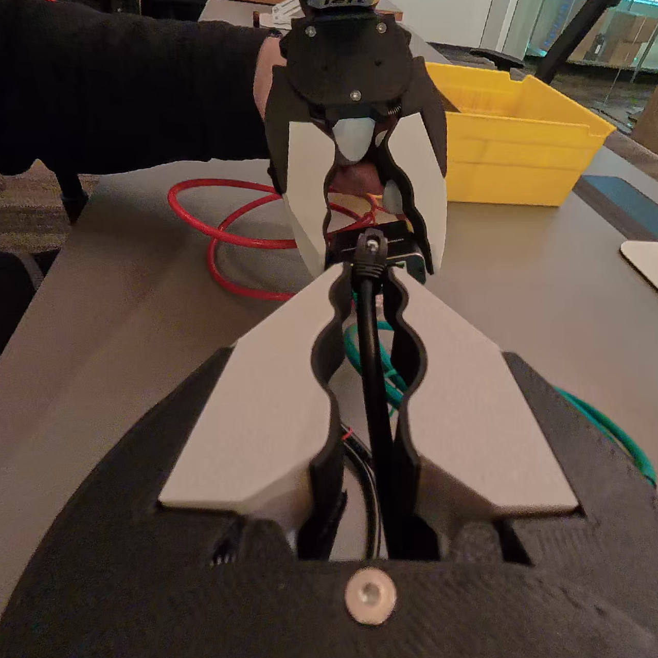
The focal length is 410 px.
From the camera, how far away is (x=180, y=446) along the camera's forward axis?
76 mm

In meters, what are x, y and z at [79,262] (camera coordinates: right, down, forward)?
(-0.191, -0.054, 0.344)

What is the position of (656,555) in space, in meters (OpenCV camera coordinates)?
(0.046, 0.031, 0.055)

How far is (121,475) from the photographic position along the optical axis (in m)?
0.072

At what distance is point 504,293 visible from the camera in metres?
0.361

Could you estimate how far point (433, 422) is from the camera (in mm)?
76

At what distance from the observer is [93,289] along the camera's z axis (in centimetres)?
32.3

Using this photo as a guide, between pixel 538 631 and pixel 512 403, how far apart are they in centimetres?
4.0

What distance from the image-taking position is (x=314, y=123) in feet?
0.796

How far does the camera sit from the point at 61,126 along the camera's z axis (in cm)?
32.2

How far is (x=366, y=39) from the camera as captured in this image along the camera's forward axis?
0.226m

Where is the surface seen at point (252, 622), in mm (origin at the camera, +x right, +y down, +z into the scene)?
(-8, 33, 50)

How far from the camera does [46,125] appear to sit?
0.322 metres
